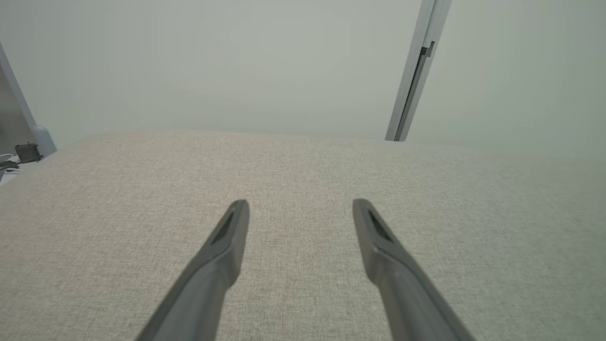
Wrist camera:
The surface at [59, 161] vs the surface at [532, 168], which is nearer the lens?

surface at [59, 161]

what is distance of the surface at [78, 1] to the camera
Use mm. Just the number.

558

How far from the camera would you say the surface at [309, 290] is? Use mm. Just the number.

187

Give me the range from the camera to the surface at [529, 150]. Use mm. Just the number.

783

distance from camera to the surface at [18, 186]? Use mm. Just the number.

284

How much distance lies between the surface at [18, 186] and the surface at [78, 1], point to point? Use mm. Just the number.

495

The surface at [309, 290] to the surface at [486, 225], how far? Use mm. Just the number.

198

